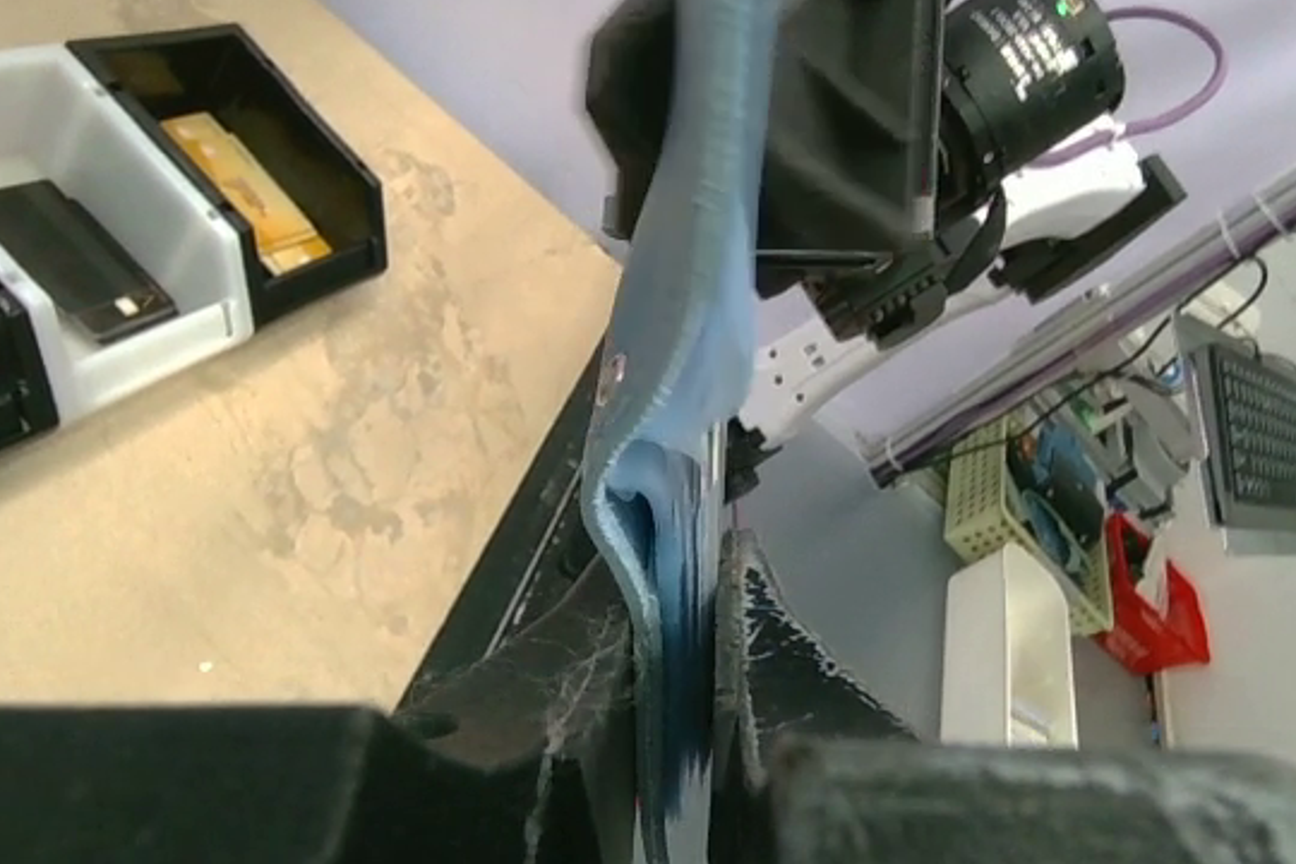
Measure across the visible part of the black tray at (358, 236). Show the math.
Actual size: about 18.3 cm
Opposite edges: (170, 34), (341, 289)
Size in pixels = sqrt((341 - 170)^2 + (289 - 34)^2) = 307 px
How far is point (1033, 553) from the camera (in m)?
0.994
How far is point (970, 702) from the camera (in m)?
0.834
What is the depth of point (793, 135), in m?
0.175
